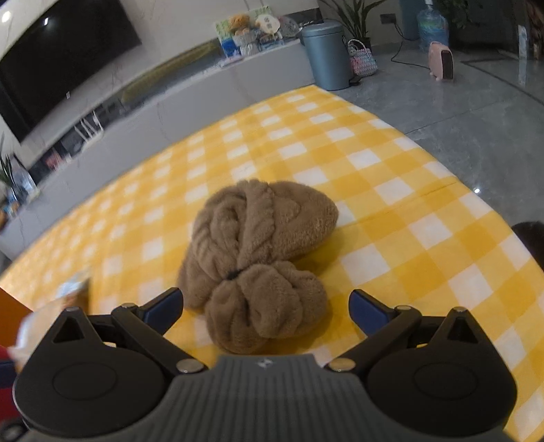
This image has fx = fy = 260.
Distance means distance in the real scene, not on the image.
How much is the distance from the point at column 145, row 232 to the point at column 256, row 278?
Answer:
Around 20.2 cm, point to point.
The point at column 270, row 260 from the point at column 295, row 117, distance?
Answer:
26.0 cm or so.
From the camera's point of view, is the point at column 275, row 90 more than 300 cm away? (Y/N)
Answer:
N.
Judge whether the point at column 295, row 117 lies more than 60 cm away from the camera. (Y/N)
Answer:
N.
